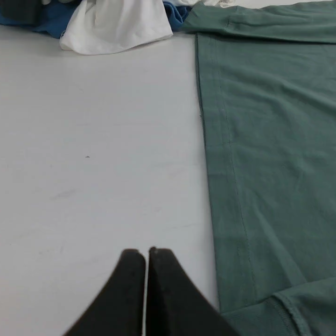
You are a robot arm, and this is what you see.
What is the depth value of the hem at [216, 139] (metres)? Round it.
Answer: approximately 0.38 m
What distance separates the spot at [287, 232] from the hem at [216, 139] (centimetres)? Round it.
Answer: approximately 12 cm
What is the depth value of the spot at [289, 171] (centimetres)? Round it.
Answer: approximately 34 cm
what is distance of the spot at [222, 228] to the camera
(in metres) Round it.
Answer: approximately 0.30 m
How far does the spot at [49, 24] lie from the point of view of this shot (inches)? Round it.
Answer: approximately 22 in
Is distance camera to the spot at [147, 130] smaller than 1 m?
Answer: yep
